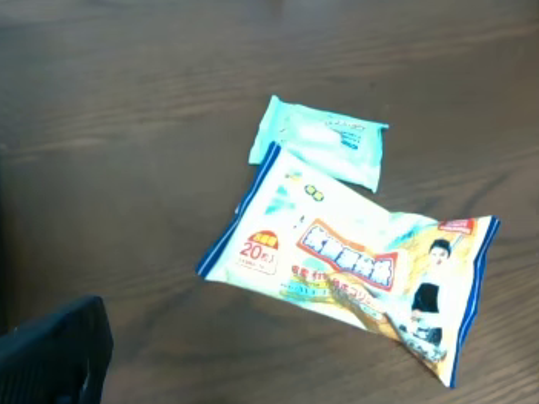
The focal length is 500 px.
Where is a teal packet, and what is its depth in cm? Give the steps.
Location: (333, 140)
Edge pixels: (258, 128), (381, 156)
Span in the image = sqrt((381 - 258)**2 + (156 - 128)**2) = 126 px
Real span ~ 12.9 cm
Distance = focal length * real span / span in the image = 500 * 12.9 / 126 = 51.2 cm
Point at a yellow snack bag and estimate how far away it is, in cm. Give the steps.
Location: (375, 268)
Edge pixels: (242, 200), (477, 304)
Span in the image = sqrt((477 - 242)**2 + (304 - 200)**2) = 257 px
Real span ~ 22.0 cm
Distance = focal length * real span / span in the image = 500 * 22.0 / 257 = 42.8 cm
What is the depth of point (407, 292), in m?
0.403
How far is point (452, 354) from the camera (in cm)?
38.1
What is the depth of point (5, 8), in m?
0.617
